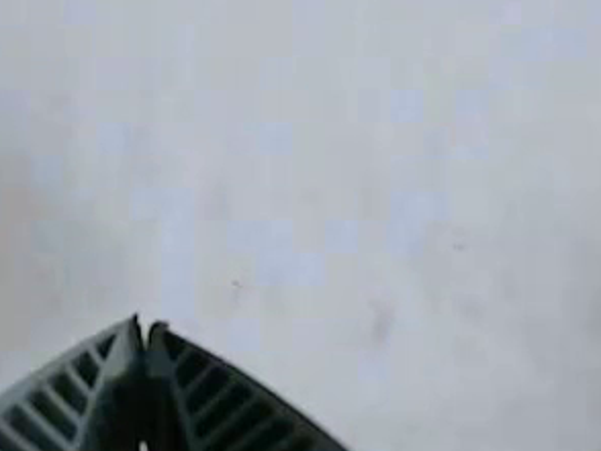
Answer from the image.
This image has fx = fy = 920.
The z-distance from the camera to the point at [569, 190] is 17.6 centimeters.
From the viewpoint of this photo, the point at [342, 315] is 16.8 centimeters away.
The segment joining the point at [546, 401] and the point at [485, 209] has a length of 3.5 centimeters.
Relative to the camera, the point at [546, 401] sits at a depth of 17.0 centimeters.
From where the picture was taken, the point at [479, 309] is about 17.1 centimeters away.
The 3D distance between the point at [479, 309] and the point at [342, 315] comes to 2.4 centimeters.
